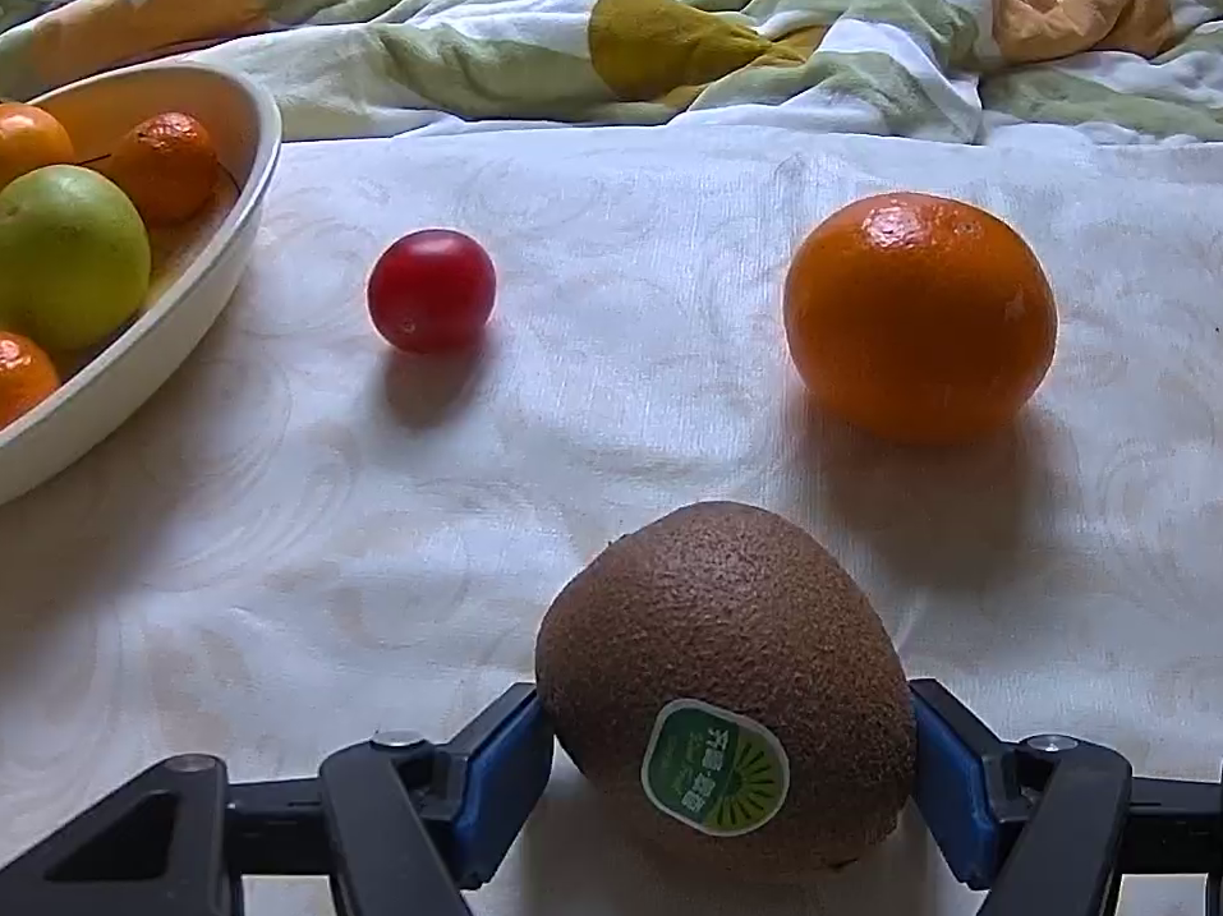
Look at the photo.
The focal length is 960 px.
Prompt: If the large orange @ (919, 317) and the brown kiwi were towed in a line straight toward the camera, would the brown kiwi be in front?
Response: Yes

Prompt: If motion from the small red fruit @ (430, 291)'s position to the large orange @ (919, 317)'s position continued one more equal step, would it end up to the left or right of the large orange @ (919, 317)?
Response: Right

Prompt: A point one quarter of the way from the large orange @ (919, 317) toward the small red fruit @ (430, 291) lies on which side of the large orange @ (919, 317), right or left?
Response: Left

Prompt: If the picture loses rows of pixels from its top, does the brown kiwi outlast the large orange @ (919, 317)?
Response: Yes

